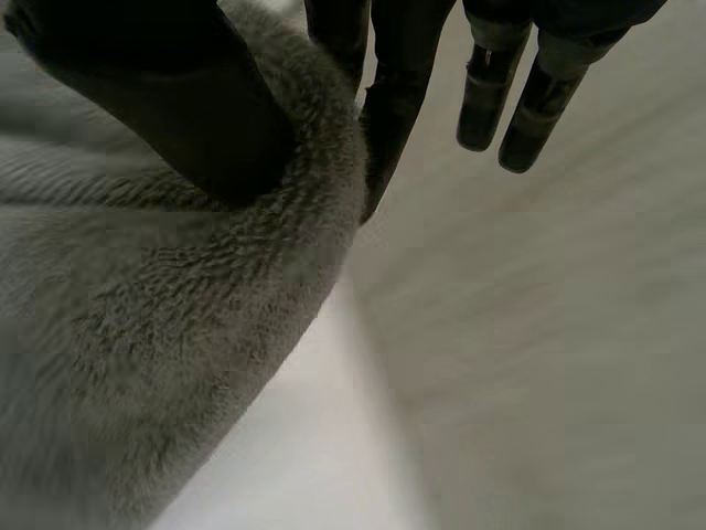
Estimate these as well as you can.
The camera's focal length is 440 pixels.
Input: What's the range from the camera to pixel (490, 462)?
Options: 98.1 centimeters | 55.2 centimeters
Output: 55.2 centimeters
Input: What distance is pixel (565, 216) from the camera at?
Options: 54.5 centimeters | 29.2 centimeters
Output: 54.5 centimeters
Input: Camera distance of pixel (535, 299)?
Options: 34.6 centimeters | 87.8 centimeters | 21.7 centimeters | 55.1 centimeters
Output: 55.1 centimeters
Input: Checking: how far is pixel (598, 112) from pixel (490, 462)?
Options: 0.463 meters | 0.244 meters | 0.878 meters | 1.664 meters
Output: 0.463 meters
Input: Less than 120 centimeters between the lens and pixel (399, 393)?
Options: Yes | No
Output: Yes
